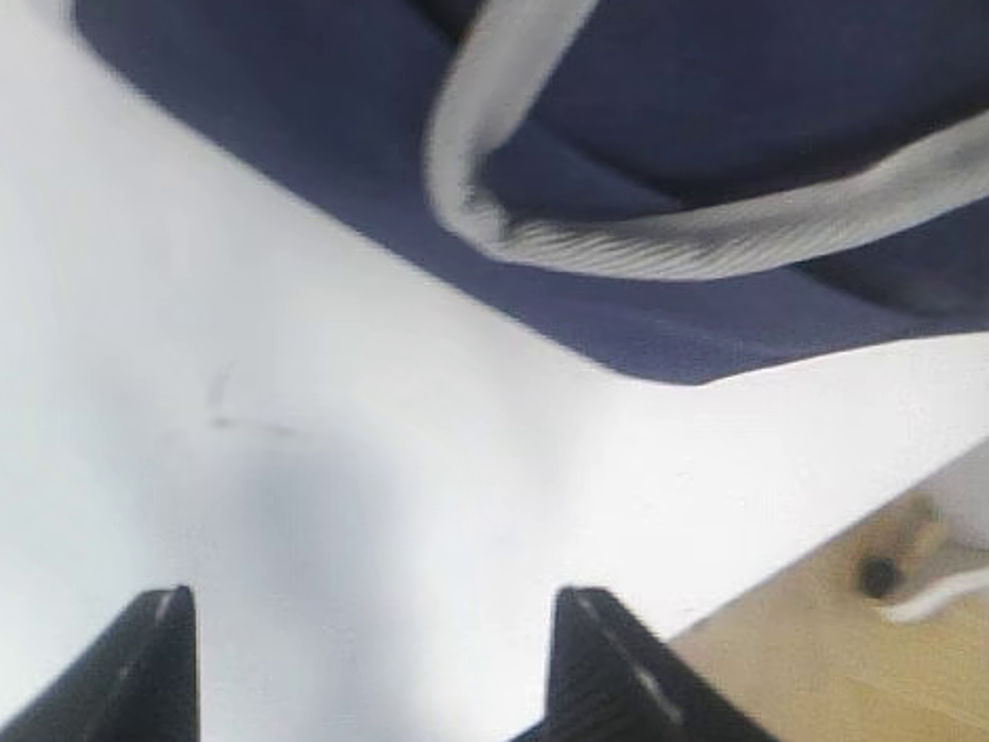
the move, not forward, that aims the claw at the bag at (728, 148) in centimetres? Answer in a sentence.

Depth aside, aligning with the bag at (728, 148) needs a move of 8.0 centimeters right and 3.9 centimeters up.

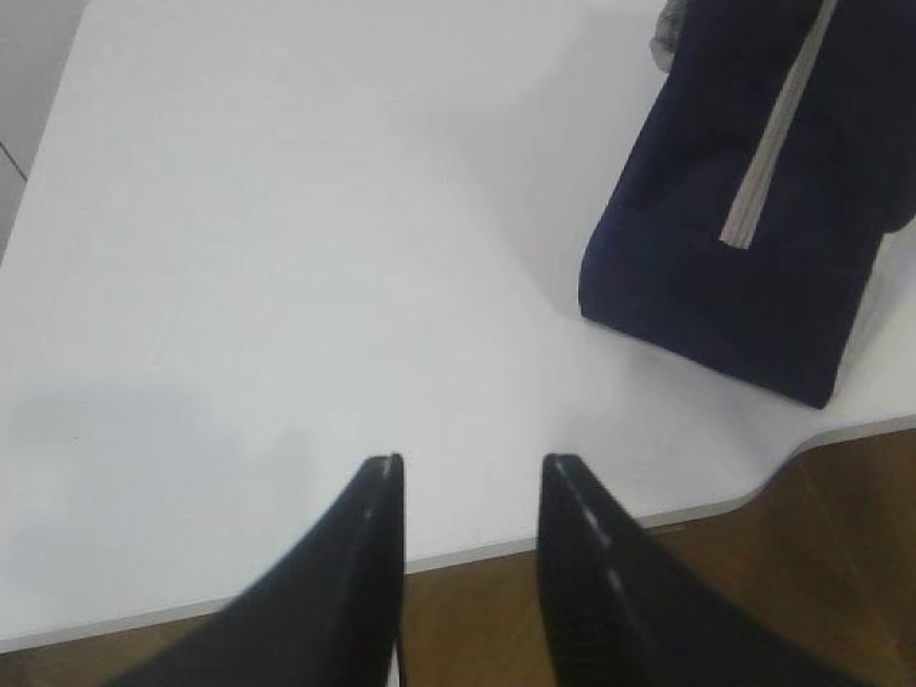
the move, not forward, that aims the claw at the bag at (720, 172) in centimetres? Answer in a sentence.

Depth aside, aligning with the bag needs a move of 10.7 centimeters right and 2.4 centimeters up.

